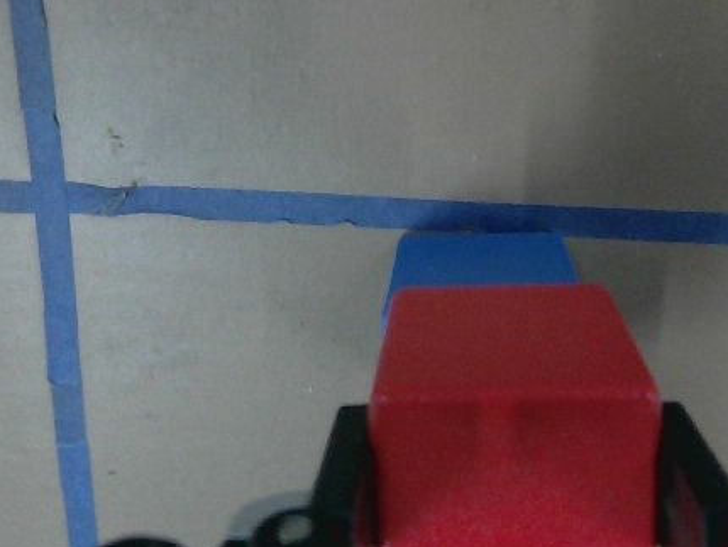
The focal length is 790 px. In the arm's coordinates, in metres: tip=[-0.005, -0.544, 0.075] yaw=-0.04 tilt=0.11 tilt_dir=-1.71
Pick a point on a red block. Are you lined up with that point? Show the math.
Red block: at (517, 420)
Going straight down, the gripper lands at: (508, 446)
Offset right in the image ≈ 0.000 m
Offset up in the image ≈ 0.017 m
Image right, in the arm's axes = (cos(yaw), sin(yaw)) = (cos(-0.04), sin(-0.04)) = (0.999, -0.040)
Image up, in the arm's axes = (-sin(yaw), cos(yaw)) = (0.040, 0.999)
Move = offset right × image right + offset up × image up = 0.000 × (0.999, -0.040) + 0.017 × (0.040, 0.999) = (0.001, 0.017) m
Goal = tip + move = (-0.005, -0.544) + (0.001, 0.017) = (-0.004, -0.527) m
Length of the move = √(0.001² + 0.017²) = 0.017 m
Lined up (within 0.02 m)? 0.017 < 0.02, so yes
